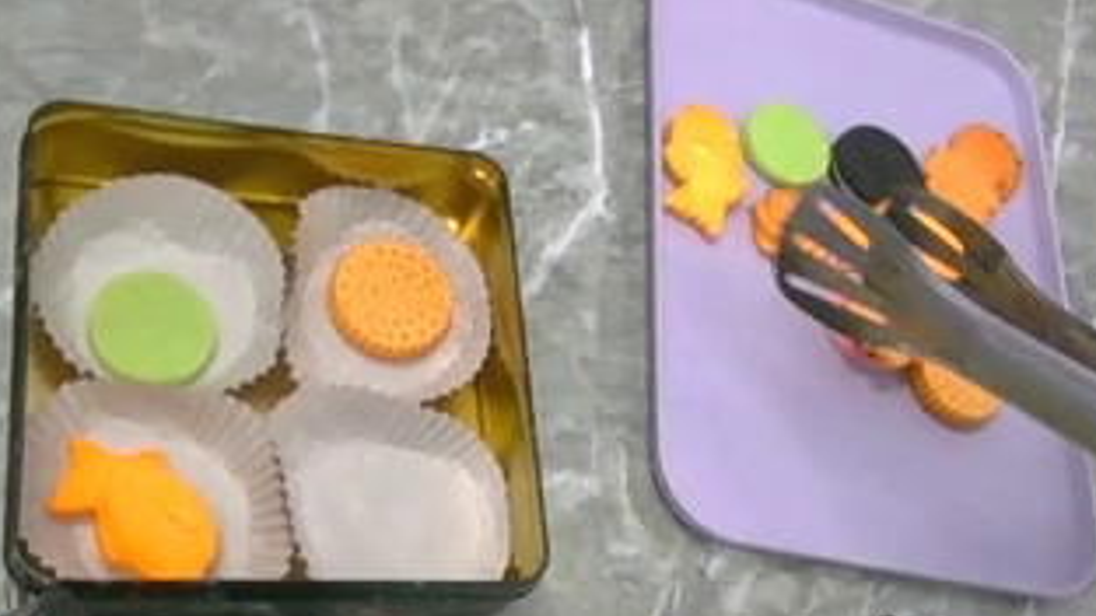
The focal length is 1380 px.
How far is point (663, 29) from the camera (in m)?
0.640
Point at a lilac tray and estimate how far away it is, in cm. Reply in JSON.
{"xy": [793, 453], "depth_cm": 57.8}
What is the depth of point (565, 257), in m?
0.575
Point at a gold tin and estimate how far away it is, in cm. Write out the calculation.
Position in the image: (78, 145)
Endpoints: (15, 367), (526, 367)
Size in the image = 526 − 15 = 511 px
Physical size ≈ 17.4 cm
Distance = focal length × physical size ÷ size in the image = 1380 × 17.4 ÷ 511 = 47.0 cm
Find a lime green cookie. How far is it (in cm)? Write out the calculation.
Position in the image: (155, 330)
Endpoints: (89, 327), (215, 327)
Size in the image = 215 − 89 = 126 px
Physical size ≈ 4.3 cm
Distance = focal length × physical size ÷ size in the image = 1380 × 4.3 ÷ 126 = 47.1 cm
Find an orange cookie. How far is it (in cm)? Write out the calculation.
Position in the image: (386, 285)
Endpoints: (330, 301), (456, 301)
Size in the image = 456 − 330 = 126 px
Physical size ≈ 4.8 cm
Distance = focal length × physical size ÷ size in the image = 1380 × 4.8 ÷ 126 = 52.6 cm
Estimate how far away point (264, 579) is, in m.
0.455
